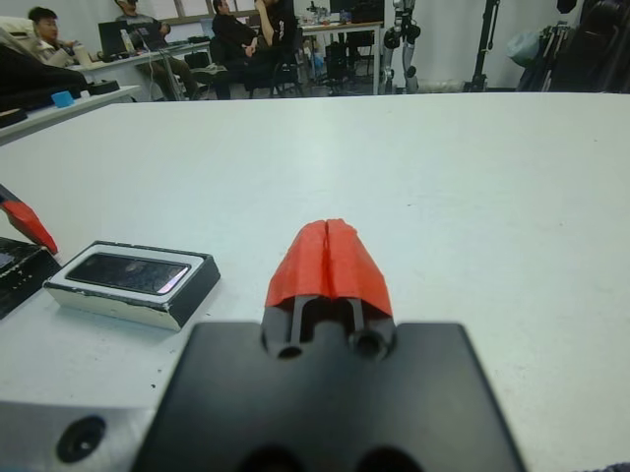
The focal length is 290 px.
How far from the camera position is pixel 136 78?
9.082 ft

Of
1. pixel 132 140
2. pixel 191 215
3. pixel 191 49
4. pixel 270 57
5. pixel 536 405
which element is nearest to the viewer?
pixel 536 405

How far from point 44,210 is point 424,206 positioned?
0.412 meters

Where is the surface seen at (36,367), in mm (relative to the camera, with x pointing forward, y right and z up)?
(164, -165, -65)

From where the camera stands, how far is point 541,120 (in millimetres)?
418

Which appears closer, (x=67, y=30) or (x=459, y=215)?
(x=459, y=215)

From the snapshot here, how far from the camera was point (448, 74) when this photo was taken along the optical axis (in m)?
2.961

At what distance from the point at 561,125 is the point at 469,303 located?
385 millimetres

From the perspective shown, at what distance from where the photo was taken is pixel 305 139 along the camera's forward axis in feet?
1.447

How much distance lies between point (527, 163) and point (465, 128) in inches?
5.26

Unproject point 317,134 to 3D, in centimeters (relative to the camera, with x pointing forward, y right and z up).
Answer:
(45.5, -1.1, 18.7)

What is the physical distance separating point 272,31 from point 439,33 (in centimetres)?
164.4

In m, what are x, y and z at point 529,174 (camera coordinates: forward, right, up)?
(0.292, 0.204, 0.080)

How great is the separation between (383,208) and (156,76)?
3.552 metres

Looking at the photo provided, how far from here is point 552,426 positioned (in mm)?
119

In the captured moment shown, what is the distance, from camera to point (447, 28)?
2.751 meters

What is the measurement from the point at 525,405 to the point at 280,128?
49.5cm

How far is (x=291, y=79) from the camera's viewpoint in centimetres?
251.6

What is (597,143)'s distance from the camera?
13.42 inches

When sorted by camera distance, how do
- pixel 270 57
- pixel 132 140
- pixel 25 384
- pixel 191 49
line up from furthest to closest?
pixel 191 49, pixel 270 57, pixel 132 140, pixel 25 384

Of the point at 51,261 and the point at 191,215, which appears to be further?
the point at 191,215

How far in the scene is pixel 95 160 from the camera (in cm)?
45.4

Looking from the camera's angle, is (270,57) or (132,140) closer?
(132,140)
